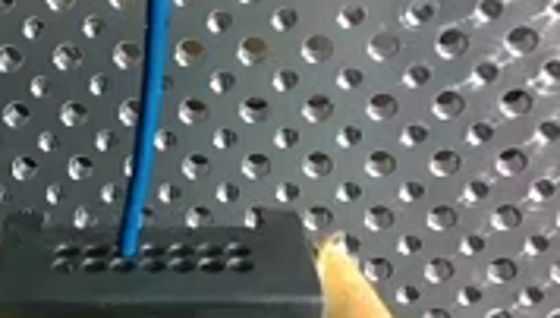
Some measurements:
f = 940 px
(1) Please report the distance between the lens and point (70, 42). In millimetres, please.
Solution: 300 millimetres or so.
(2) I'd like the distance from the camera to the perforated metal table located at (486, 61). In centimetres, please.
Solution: I'd estimate 30.5 centimetres.
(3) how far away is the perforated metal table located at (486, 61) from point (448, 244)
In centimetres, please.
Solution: Estimated: 6.5 centimetres.
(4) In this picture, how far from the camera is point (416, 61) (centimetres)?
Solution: 30.4 centimetres from the camera.
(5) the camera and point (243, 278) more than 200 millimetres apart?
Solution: Nope
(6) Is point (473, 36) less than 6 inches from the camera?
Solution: Nope
